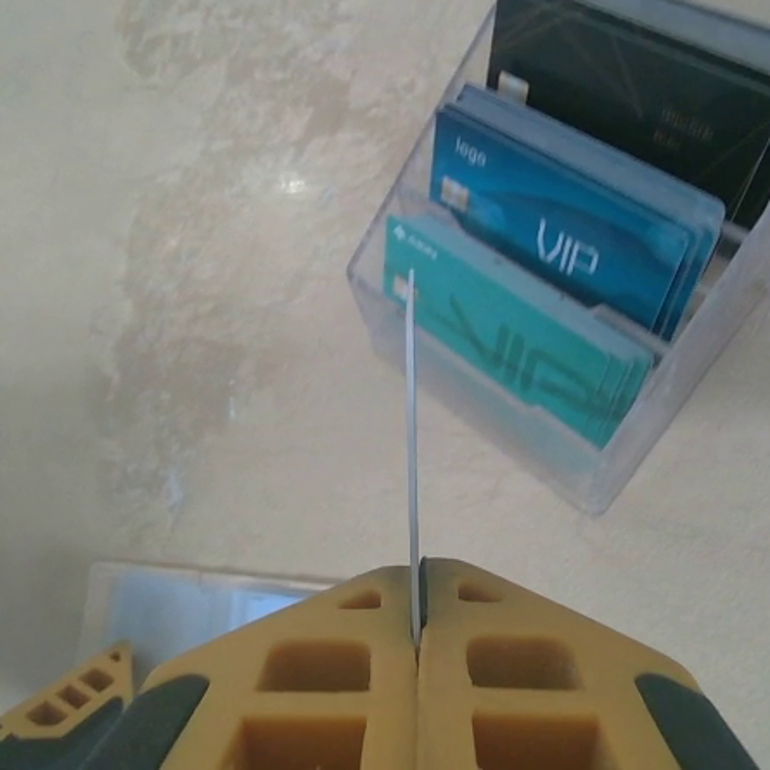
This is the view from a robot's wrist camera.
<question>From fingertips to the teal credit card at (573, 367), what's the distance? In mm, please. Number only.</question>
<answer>110</answer>
